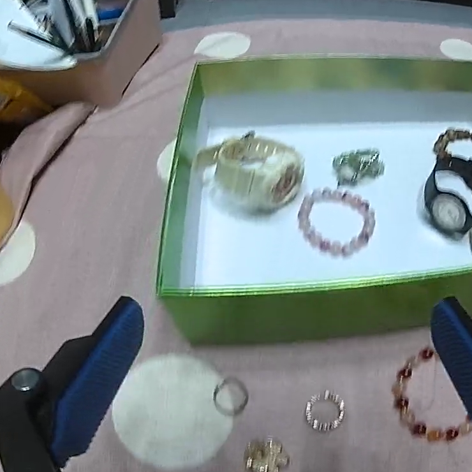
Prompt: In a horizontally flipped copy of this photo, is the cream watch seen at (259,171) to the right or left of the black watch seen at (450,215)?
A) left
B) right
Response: B

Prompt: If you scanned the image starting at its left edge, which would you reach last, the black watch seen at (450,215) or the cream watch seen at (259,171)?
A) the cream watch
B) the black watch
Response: B

